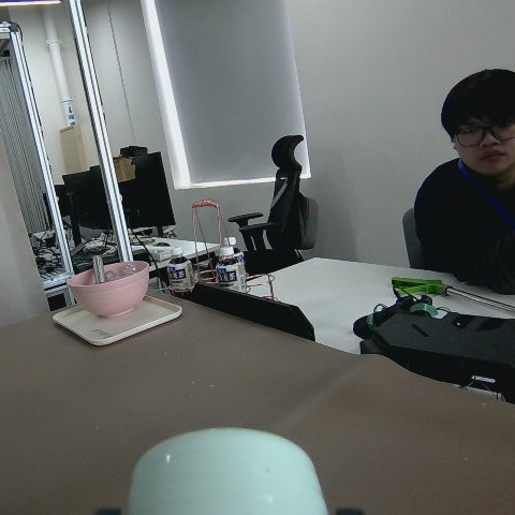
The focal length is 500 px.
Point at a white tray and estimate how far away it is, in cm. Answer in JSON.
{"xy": [153, 311], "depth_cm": 114.4}
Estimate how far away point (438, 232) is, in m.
1.355
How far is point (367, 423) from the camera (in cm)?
57.9
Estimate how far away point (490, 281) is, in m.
1.134
